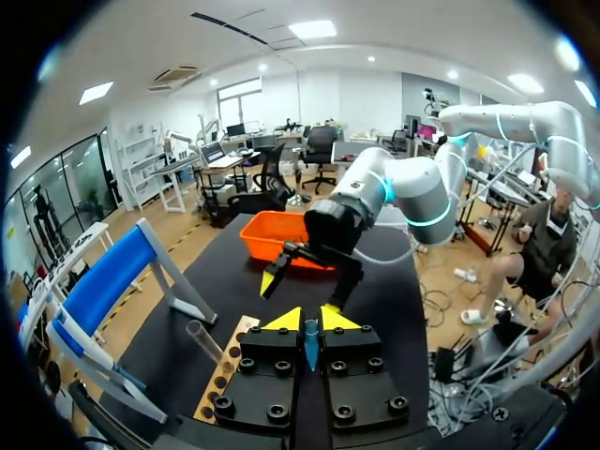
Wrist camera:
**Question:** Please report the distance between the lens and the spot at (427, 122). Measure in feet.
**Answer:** 13

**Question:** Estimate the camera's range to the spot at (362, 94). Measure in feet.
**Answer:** 13

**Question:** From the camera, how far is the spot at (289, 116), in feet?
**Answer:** 15

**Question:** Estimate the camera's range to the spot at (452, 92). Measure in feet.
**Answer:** 10

